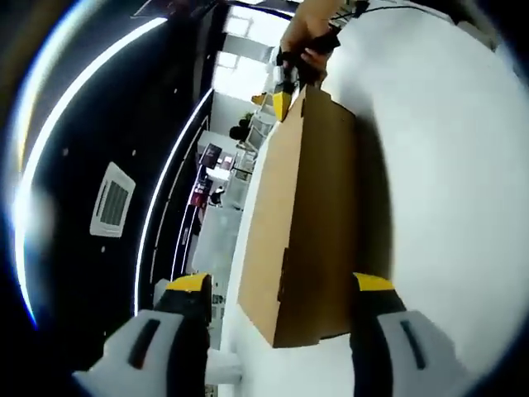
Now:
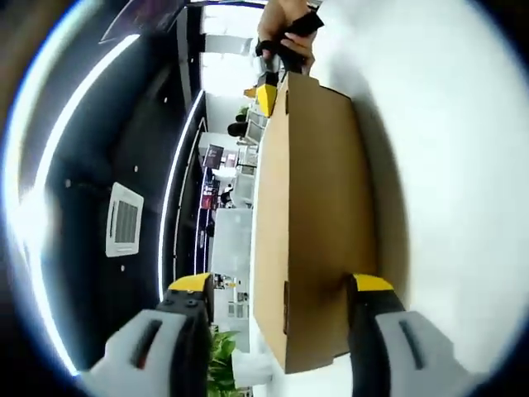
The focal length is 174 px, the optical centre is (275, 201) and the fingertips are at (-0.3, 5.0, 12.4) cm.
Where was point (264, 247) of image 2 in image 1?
[258, 246]
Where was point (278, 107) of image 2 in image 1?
[292, 113]
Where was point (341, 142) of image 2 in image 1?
[342, 154]
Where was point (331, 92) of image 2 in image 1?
[340, 107]
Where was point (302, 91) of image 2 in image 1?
[317, 102]
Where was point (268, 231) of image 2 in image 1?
[265, 231]
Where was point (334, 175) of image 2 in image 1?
[333, 183]
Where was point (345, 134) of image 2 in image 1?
[346, 145]
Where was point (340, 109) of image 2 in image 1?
[345, 124]
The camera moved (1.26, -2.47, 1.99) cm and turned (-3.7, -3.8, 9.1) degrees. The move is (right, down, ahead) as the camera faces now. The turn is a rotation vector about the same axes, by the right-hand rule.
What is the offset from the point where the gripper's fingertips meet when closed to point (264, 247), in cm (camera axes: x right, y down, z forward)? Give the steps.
Same point in image 1: (258, 246)
Lens distortion: small
With the camera's turn undone = (258, 246) rotated by (3.7, 3.8, -9.1) degrees = (276, 235)
Parallax in x = 276 - 264 = 12 px
Pixels from centre = 276 - 275 = 1 px
Depth = (focal length * move right - pixels from centre * move ahead) / parallax = (174 * 1.26 - 1 * 1.99) / 12 = (219.24 - 1.99) / 12 = 217.25 / 12 = 18.1 cm
Right of the camera = (x - centre x) * depth / focal length = (264 - 275) * 18.1 / 174 = -1.1 cm
Down from the camera = (y - centre y) * depth / focal length = (247 - 201) * 18.1 / 174 = 4.8 cm
Offset = (right, down, depth) - fingertips = (-1.1, 4.8, 18.1) - (-0.3, 5.0, 12.4) = (-0.8, -0.2, 5.7) cm
Between the fingers? no
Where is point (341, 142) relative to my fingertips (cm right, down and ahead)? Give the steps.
Same point in image 1: (342, 154)
Lens distortion: too large to triangulate
Depth by eye ≈ 16.0 cm
Right of the camera ≈ 6.7 cm
Down from the camera ≈ -6.0 cm
Offset = (right, down, depth) - fingertips = (6.7, -6.0, 16.0) - (-0.3, 5.0, 12.4) = (7.0, -11.0, 3.6) cm
Between the fingers? no
